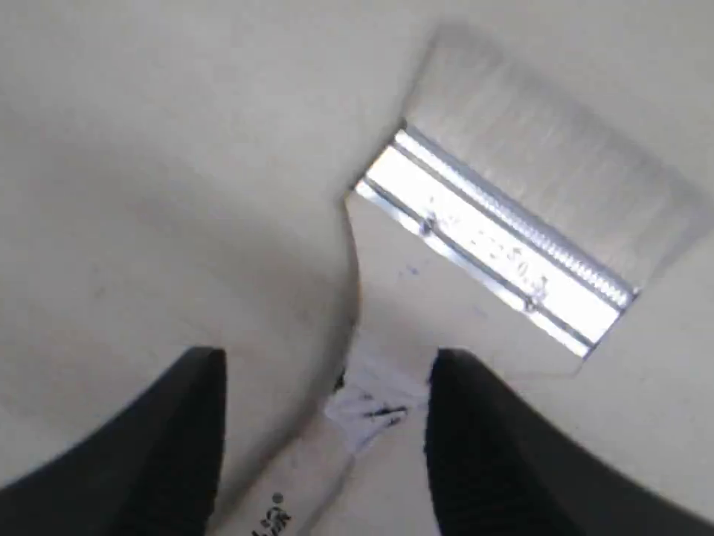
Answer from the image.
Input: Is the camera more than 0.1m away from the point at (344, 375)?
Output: Yes.
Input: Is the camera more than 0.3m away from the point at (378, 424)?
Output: No.
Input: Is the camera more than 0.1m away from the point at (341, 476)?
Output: Yes.
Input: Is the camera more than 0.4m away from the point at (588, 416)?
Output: No.
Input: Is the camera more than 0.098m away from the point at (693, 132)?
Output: Yes.
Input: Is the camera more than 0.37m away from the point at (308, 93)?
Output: No.
